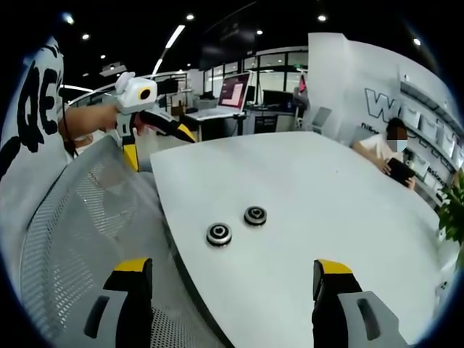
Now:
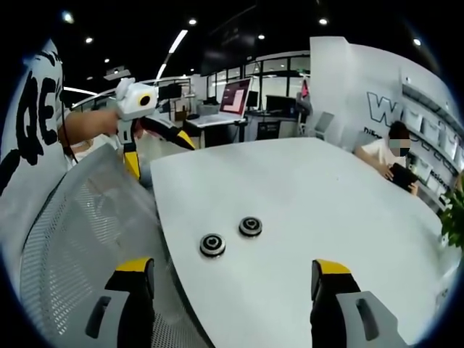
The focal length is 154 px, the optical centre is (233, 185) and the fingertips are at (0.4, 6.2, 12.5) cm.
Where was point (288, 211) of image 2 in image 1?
[291, 201]
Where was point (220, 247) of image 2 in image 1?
[227, 236]
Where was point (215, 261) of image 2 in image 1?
[222, 250]
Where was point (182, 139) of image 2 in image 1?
[182, 132]
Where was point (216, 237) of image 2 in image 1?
[222, 226]
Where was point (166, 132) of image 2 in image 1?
[166, 125]
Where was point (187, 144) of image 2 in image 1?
[187, 137]
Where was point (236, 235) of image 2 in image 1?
[242, 225]
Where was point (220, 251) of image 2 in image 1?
[226, 240]
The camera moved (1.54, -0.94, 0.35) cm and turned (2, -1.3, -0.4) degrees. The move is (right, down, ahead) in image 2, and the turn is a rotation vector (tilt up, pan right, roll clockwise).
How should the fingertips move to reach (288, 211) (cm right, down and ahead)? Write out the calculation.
In image 1: (291, 201)
Lens distortion: small
With the camera's turn undone = (291, 201) rotated by (-2, 1.3, 0.4) degrees = (295, 207)
Disparity in x = 295 - 288 = 7 px, too small to triangulate
Estimated depth: about 33.7 cm
Right of the camera: about 12.9 cm
Down from the camera: about 6.1 cm
Offset = (right, down, depth) - fingertips = (12.9, 6.1, 33.7) - (0.4, 6.2, 12.5) = (12.5, -0.1, 21.2) cm
Between the fingers? no
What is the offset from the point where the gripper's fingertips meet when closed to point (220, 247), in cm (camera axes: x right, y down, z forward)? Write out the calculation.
In image 1: (227, 236)
Lens distortion: small
With the camera's turn undone = (227, 236) rotated by (-2, 1.3, 0.4) degrees = (230, 242)
Disparity in x = 230 - 220 = 10 px
Pixels from centre = 230 - 233 = -3 px
Depth = (focal length * move right - pixels from centre * move ahead) / disparity = (154 * 1.54 - (-3) * 0.35) / 10 = (237.16 - (-1.05)) / 10 = 238.21 / 10 = 23.8 cm
Right of the camera: about -2.1 cm
Down from the camera: about 10.3 cm
Offset = (right, down, depth) - fingertips = (-2.1, 10.3, 23.8) - (0.4, 6.2, 12.5) = (-2.5, 4.1, 11.3) cm
Between the fingers? no
